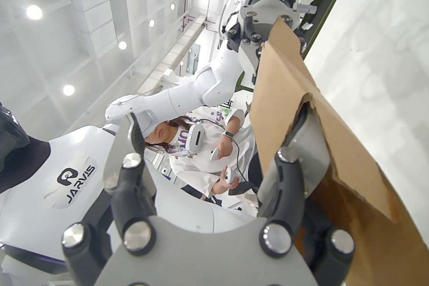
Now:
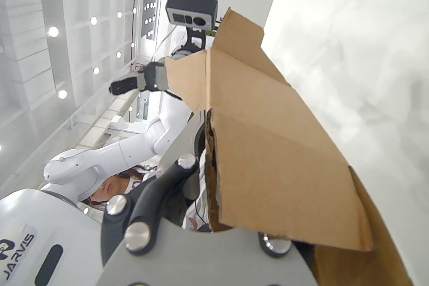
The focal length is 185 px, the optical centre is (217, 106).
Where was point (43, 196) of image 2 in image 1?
[104, 134]
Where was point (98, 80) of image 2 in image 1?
[153, 33]
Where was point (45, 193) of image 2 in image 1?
[106, 131]
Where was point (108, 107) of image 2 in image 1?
[161, 60]
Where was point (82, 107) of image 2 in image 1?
[139, 58]
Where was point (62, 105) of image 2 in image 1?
[122, 56]
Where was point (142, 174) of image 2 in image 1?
[188, 125]
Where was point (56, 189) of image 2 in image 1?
[115, 129]
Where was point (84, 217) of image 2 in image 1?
hidden
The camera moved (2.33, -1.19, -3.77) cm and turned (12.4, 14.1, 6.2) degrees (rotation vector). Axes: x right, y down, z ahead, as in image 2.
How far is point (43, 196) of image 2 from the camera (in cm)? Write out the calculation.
In image 1: (104, 134)
Lens distortion: too large to triangulate
Depth ≈ 36.9 cm
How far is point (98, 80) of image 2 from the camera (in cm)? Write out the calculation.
In image 1: (153, 33)
Lens distortion: small
With the camera's turn undone = (153, 33) rotated by (-12.4, -14.1, -6.2) degrees = (96, 80)
Disparity in x = 96 - 98 = -2 px, too small to triangulate
Depth ≈ 533.1 cm
